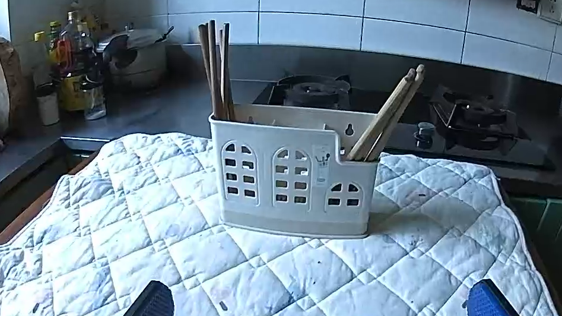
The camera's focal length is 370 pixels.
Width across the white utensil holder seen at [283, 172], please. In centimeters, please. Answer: The white utensil holder seen at [283, 172] is roughly 18.4 cm across.
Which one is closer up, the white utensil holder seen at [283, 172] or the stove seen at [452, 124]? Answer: Between the white utensil holder seen at [283, 172] and the stove seen at [452, 124], the one closer to the camera is the white utensil holder.
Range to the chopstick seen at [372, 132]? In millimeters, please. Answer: From the lens, the chopstick seen at [372, 132] is about 357 mm away.
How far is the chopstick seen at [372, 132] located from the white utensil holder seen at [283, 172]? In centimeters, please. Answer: The real-world distance between the chopstick seen at [372, 132] and the white utensil holder seen at [283, 172] is approximately 11.3 cm.
